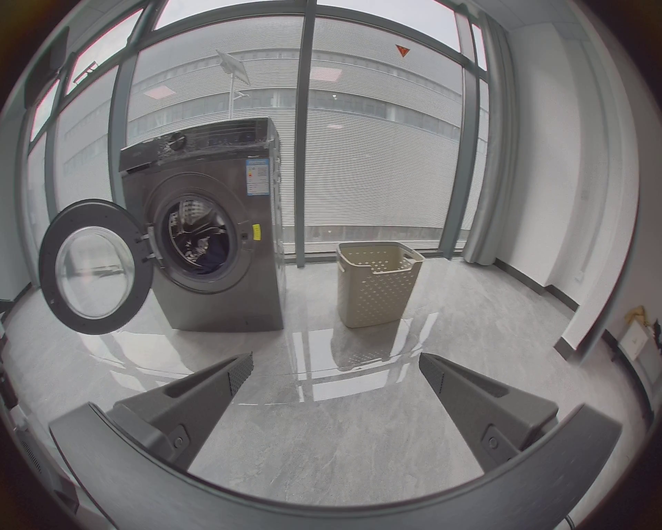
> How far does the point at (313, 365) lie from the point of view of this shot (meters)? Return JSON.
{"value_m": 0.649}
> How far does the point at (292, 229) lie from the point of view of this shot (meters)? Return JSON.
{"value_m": 1.300}
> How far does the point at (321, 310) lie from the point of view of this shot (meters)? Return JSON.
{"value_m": 0.946}
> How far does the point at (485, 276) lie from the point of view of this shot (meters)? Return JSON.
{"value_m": 1.352}
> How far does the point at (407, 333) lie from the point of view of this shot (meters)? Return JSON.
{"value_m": 0.806}
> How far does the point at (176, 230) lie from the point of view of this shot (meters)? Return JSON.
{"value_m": 0.538}
